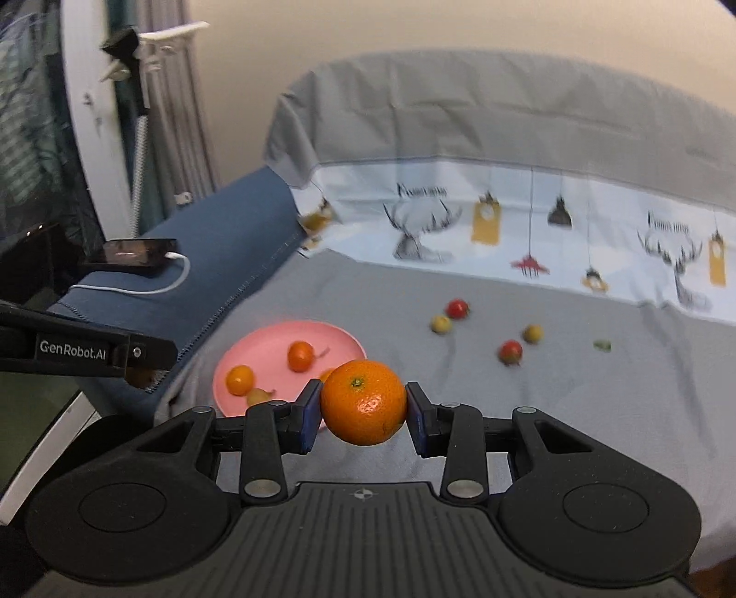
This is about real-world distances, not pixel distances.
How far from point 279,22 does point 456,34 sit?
519mm

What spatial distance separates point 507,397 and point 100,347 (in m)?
0.408

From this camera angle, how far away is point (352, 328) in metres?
0.525

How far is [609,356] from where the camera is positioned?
16.32 inches

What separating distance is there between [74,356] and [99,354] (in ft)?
0.043

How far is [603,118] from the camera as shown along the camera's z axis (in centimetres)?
54.2

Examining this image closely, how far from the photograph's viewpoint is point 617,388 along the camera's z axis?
1.203 ft

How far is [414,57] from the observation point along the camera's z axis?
0.621 meters

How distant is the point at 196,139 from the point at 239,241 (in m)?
0.692

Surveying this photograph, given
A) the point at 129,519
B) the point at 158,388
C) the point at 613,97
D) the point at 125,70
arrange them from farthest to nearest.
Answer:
the point at 125,70 > the point at 613,97 > the point at 158,388 > the point at 129,519

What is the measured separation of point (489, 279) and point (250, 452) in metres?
0.595

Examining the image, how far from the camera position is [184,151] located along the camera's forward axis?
0.910 metres

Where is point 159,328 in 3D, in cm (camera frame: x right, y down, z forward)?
(-27.1, 2.6, 39.5)

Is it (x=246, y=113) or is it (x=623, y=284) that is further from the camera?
(x=246, y=113)

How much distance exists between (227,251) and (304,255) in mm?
209

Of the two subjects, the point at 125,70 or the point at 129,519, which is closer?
the point at 129,519

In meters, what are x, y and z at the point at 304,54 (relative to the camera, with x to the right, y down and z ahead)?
(-0.176, -0.729, 0.785)

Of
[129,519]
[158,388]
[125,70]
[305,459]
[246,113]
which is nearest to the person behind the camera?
[129,519]

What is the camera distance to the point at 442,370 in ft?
1.442

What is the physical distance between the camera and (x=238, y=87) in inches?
35.28

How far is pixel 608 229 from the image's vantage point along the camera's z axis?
1.993 feet

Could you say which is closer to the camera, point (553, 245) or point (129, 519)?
point (129, 519)

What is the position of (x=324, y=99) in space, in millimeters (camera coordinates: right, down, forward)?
(-96, -490, 700)
